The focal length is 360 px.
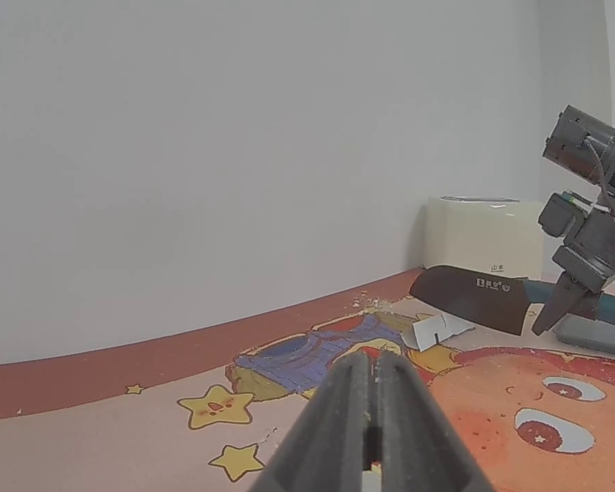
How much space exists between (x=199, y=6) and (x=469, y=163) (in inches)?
28.75

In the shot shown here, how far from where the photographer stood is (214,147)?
17.02 inches

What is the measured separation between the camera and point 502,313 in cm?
37.7

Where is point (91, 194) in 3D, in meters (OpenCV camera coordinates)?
(-0.230, -0.046, 0.354)

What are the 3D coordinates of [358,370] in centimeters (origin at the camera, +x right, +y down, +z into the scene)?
(1.1, 2.9, 8.2)

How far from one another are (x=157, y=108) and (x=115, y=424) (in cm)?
31.7

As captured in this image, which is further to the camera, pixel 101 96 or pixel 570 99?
pixel 570 99

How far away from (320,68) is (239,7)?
0.16m

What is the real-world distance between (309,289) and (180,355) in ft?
0.77

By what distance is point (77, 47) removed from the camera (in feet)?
1.01

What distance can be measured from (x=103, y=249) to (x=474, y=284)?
0.42m

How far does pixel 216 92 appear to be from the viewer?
0.42 m

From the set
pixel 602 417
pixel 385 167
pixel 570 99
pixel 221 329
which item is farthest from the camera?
pixel 570 99

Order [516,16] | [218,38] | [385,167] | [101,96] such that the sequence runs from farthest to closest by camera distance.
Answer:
[516,16] → [385,167] → [218,38] → [101,96]

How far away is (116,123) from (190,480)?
33.8 cm

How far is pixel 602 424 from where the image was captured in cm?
24.1

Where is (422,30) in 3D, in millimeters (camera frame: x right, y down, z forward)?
(241, -455, 647)

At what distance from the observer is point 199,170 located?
1.399 feet

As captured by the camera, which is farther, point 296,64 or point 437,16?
point 437,16

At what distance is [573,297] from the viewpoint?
0.29 meters

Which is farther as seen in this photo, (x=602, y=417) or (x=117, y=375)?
(x=117, y=375)

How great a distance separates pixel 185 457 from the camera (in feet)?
0.82

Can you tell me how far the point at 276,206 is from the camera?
0.51 meters
